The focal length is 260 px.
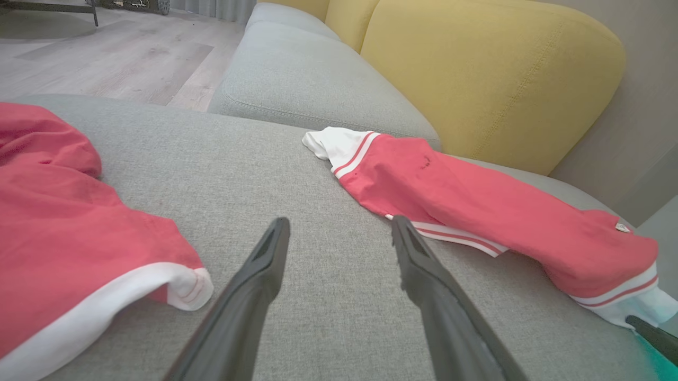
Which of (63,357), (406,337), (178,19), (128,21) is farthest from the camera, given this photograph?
(178,19)

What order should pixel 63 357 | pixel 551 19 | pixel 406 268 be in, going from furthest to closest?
pixel 551 19 → pixel 63 357 → pixel 406 268

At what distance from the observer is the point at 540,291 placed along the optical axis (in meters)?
0.24

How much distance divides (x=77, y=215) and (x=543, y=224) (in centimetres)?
36.0

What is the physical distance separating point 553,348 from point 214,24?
3363 millimetres

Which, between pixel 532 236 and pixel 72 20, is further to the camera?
pixel 72 20

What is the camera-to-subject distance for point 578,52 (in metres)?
0.50

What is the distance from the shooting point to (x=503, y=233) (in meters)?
0.21

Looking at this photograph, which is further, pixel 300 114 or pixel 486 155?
pixel 486 155

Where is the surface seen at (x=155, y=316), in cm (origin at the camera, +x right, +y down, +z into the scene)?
(-10.2, 6.4, 13.9)

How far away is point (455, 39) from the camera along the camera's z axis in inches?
28.28

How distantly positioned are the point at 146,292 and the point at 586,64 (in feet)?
2.62

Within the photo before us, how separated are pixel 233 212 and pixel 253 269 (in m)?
0.14

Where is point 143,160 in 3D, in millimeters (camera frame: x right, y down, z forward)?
(-178, -38, 231)

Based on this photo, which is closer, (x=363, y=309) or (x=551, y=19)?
(x=363, y=309)

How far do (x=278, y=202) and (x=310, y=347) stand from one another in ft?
0.41

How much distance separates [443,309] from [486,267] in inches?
8.20

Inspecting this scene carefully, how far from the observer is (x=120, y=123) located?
27.6 centimetres

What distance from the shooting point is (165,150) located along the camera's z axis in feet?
0.82

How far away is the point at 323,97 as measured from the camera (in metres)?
0.58

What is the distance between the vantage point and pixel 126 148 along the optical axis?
240 millimetres

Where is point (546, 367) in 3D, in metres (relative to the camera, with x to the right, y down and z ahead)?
(0.153, 0.122, 0.182)

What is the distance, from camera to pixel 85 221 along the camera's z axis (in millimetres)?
139
